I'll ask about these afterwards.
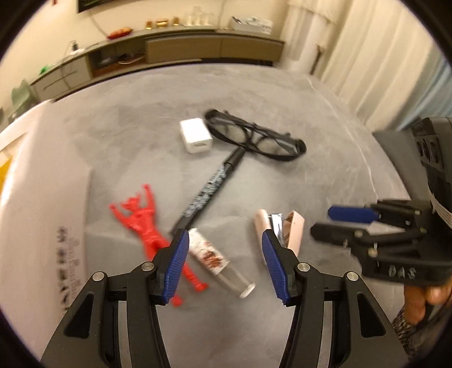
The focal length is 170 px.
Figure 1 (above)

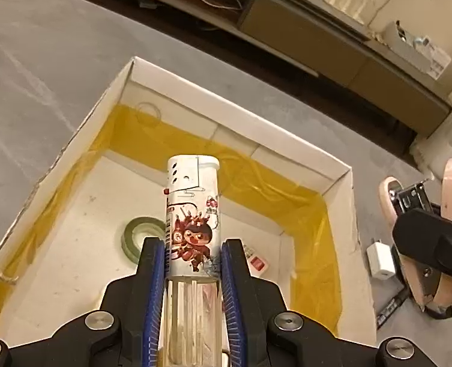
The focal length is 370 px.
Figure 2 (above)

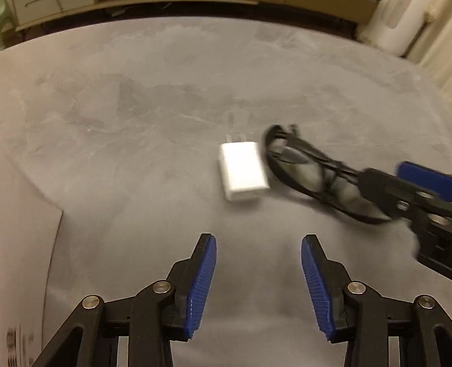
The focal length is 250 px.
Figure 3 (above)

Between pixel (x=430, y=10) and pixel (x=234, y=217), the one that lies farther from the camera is pixel (x=430, y=10).
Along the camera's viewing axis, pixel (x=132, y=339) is 0.056 m out.
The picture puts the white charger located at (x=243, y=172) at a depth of 0.187 m.
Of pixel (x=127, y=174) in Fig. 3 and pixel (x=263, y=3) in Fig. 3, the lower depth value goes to pixel (x=127, y=174) in Fig. 3.
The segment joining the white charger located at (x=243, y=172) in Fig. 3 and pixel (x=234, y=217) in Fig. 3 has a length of 0.036 m.
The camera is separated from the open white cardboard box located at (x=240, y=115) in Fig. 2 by 0.307 m.
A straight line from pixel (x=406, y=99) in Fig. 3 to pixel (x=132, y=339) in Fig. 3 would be 0.456 m long.
